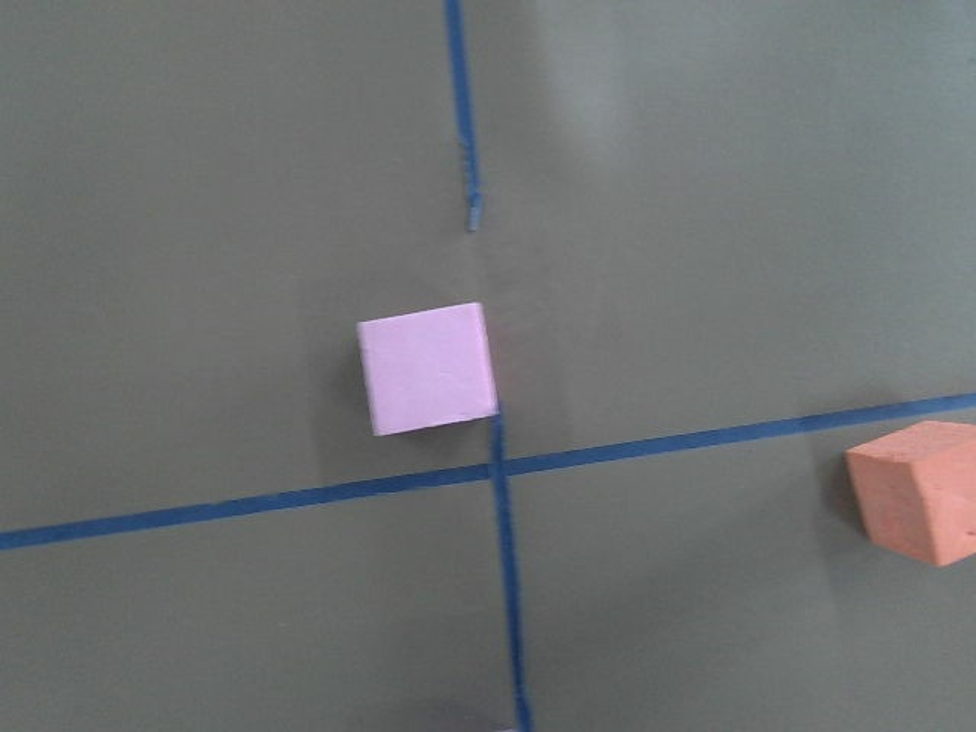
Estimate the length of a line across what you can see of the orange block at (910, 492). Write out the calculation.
True span ≈ 8.0 cm
Edges: (910, 426), (910, 557)
Span in pixels = 557 - 426 = 131 px
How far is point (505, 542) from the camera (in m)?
0.427
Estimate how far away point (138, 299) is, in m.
0.406
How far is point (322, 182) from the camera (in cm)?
41.8
